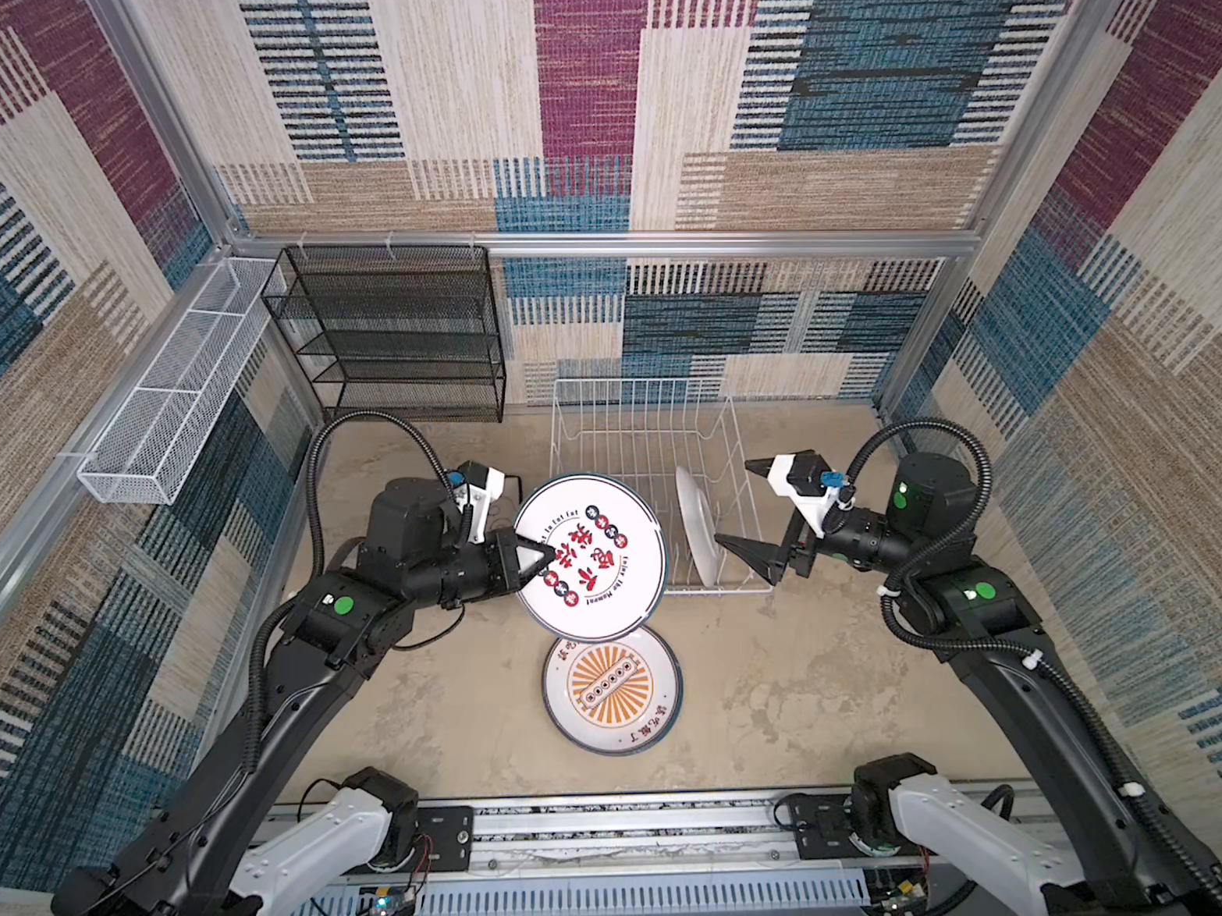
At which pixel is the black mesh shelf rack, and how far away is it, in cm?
(382, 334), 111.7 cm
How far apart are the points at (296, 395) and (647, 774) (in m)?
0.942
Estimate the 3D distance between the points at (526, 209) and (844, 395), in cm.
76.8
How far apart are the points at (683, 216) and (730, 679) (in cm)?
72.3
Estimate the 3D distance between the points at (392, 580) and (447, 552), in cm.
7.8
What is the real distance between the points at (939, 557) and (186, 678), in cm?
96.4
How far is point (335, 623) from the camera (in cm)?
47.5
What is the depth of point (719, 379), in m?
1.220
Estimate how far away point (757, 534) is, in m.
0.599
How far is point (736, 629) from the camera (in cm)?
93.2
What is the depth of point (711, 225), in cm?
96.5
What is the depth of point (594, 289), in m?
1.059
